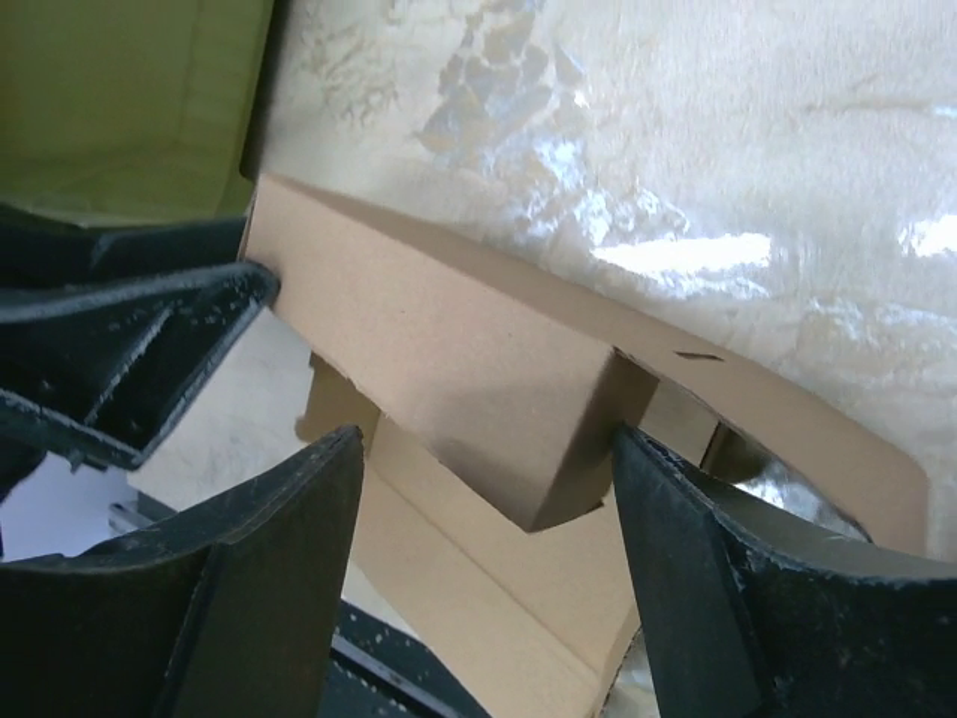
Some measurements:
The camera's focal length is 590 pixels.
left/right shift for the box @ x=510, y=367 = 0.6 cm to the right.
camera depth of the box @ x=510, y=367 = 14.6 cm.
